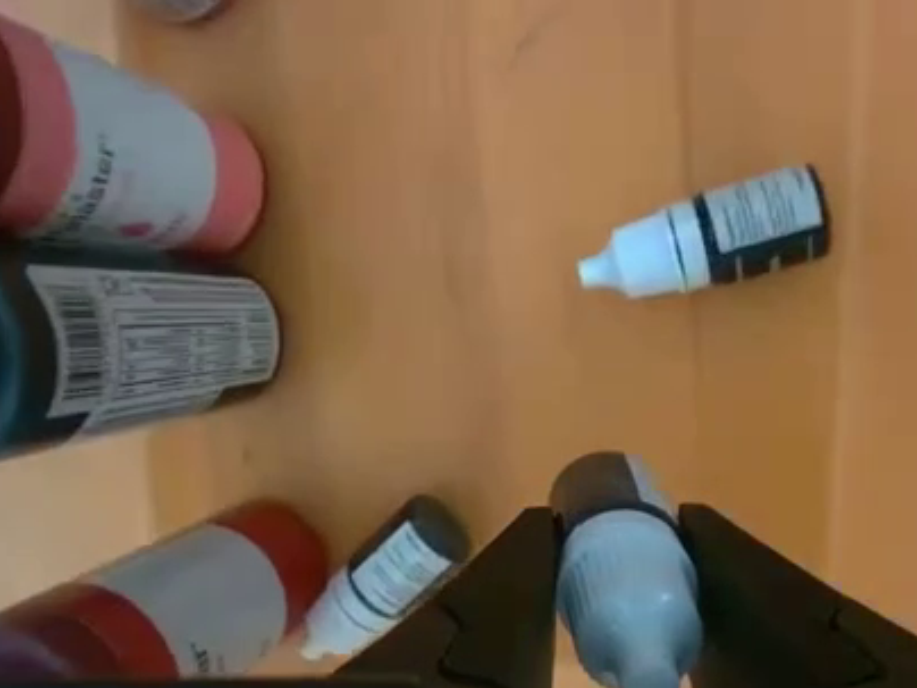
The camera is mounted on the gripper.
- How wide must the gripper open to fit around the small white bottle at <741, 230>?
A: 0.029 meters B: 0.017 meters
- B
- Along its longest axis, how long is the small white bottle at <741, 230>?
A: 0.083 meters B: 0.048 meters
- B
